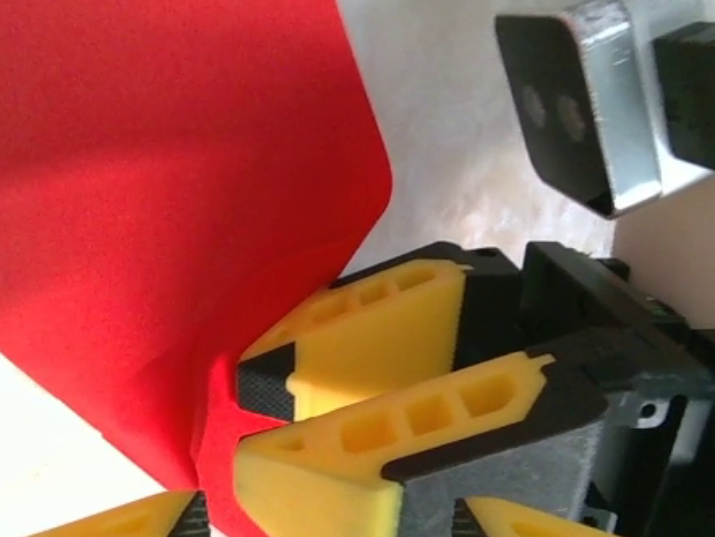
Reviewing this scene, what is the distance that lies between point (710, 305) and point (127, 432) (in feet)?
0.430

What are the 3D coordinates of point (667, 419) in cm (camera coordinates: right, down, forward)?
(5.6, 2.8, 11.7)

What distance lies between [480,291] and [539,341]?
20 millimetres

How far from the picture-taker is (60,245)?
11.6 centimetres

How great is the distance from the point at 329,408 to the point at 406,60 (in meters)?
0.103

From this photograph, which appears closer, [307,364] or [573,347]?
[573,347]

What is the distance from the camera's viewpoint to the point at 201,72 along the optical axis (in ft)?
0.437

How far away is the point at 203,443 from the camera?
157 mm

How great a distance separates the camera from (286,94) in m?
0.154

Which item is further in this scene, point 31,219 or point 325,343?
point 325,343

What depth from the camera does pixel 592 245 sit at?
37.8cm

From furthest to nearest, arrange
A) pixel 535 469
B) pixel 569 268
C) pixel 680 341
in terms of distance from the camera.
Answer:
pixel 569 268, pixel 680 341, pixel 535 469

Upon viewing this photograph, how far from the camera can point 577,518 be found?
0.112m

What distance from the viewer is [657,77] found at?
0.370 feet

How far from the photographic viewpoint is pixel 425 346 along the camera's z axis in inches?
6.44

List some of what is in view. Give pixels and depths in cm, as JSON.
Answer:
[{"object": "paper", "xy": [93, 107], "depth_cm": 11.6}]

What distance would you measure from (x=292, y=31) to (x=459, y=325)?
82 mm

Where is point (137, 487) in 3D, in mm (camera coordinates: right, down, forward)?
(-51, 51, 144)
